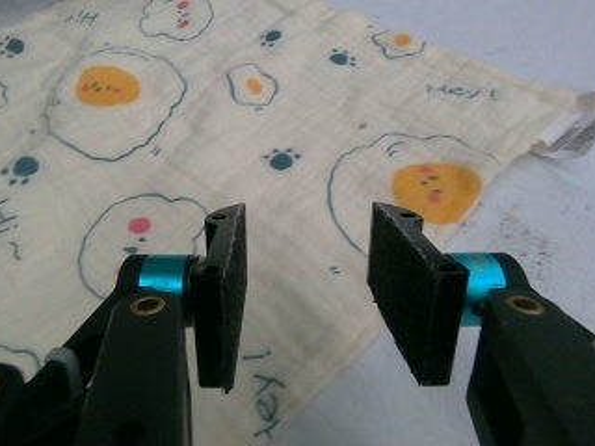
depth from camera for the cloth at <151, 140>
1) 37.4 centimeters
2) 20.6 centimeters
2

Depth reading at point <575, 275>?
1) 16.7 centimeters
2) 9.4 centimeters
1

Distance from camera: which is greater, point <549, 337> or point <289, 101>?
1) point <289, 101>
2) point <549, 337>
1

